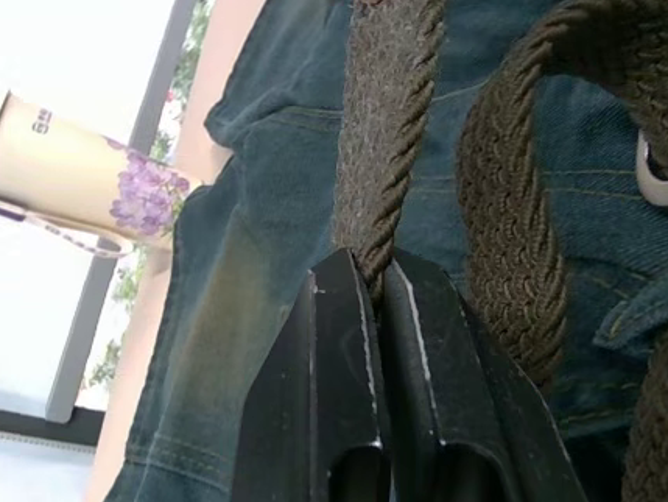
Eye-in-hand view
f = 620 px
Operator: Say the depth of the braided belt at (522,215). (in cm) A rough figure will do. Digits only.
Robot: 10
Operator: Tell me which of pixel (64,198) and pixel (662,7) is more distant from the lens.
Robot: pixel (64,198)
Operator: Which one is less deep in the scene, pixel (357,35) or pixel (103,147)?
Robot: pixel (357,35)
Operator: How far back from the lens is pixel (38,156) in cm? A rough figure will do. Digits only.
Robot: 43
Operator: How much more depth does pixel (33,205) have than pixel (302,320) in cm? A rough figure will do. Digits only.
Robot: 37
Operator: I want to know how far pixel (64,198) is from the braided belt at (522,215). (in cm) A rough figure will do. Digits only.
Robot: 42
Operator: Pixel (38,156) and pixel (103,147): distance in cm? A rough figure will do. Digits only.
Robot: 5
